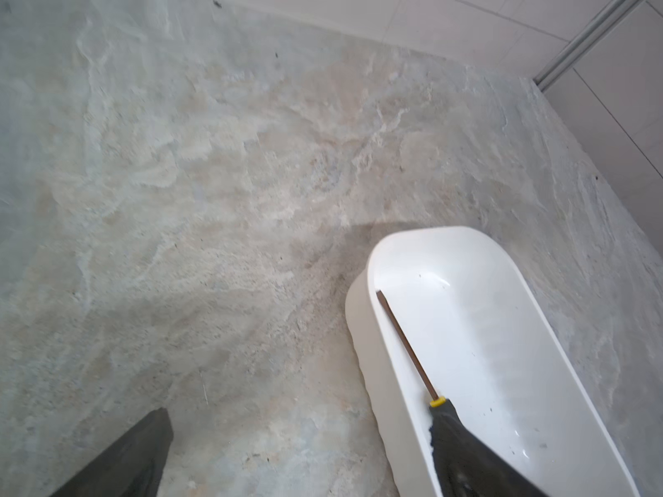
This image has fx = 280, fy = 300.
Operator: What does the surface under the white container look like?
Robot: It is a grey and beige surface with a marbled, stone-like pattern.
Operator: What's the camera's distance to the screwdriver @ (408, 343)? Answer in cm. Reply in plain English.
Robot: Seen from the camera, the screwdriver @ (408, 343) lies at a depth of 25.0 cm.
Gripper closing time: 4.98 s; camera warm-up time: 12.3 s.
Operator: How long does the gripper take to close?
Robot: The gripper takes 4.98 s to close.
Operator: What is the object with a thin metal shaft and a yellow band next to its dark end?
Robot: A screwdriver.
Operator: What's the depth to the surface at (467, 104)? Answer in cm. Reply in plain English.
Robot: The surface at (467, 104) appears at a camera distance of 50.4 cm.
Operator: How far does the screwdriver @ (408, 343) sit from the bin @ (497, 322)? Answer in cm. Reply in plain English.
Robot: Measured point to point, the bin @ (497, 322) and the screwdriver @ (408, 343) are 9.4 cm apart.
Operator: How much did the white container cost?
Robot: Can't tell from the photo.
